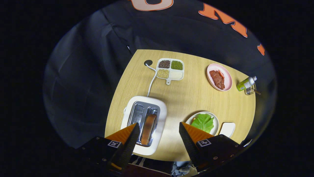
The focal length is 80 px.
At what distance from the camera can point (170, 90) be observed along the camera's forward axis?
0.41m

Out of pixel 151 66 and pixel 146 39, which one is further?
pixel 146 39

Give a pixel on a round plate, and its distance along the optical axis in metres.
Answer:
(216, 122), 0.303 metres

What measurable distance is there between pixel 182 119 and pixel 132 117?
0.791 ft

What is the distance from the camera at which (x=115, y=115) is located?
368 millimetres

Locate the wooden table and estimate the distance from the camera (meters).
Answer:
(186,98), 0.387 meters

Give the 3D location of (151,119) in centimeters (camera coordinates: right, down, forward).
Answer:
(-1.8, 6.7, 16.2)

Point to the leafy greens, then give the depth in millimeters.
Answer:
[203,122], 309 millimeters

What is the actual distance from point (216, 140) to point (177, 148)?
34.8 centimetres

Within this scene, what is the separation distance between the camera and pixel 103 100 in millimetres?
646

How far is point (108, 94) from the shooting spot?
2.353 ft

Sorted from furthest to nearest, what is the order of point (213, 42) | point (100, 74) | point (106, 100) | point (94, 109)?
point (106, 100) > point (100, 74) > point (94, 109) > point (213, 42)

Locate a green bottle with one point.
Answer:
(246,83)

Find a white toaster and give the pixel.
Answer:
(162, 108)

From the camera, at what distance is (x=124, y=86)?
0.43 m

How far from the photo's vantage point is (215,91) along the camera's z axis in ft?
1.26

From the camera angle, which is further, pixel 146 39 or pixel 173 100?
pixel 146 39

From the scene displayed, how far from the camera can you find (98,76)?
1.870ft

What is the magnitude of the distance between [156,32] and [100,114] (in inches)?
38.56

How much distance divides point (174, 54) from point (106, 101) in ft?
2.63

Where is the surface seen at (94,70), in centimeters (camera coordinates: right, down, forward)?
(-56.9, -21.4, 51.2)

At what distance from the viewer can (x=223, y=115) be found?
330 mm

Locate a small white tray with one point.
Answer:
(228,129)
